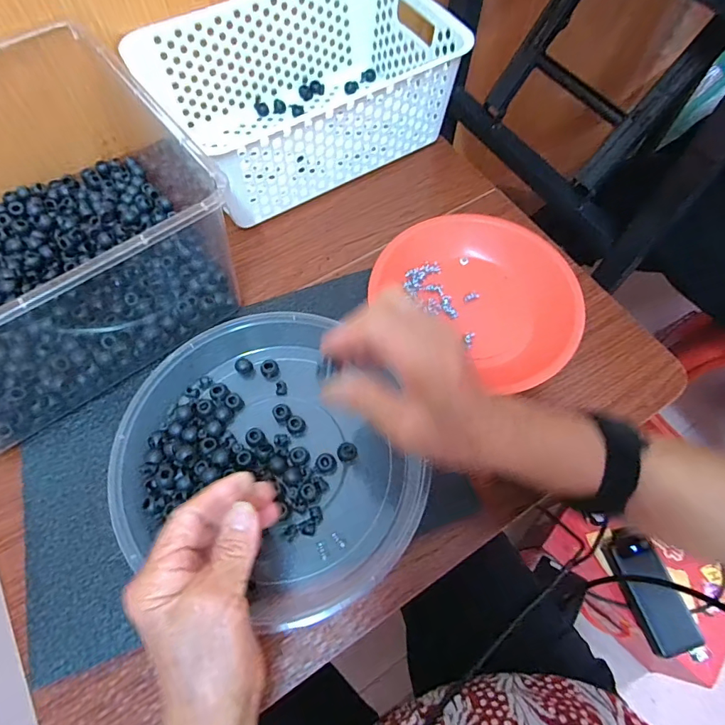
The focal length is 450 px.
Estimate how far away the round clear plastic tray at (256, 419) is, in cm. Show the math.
Edge pixels: (107, 472), (430, 472)
Real size ~ 25.9 cm
Size in the image = 430 - 107 = 323 px
Depth = focal length * real size / size in the image = 450 * 25.9 / 323 = 36.1 cm
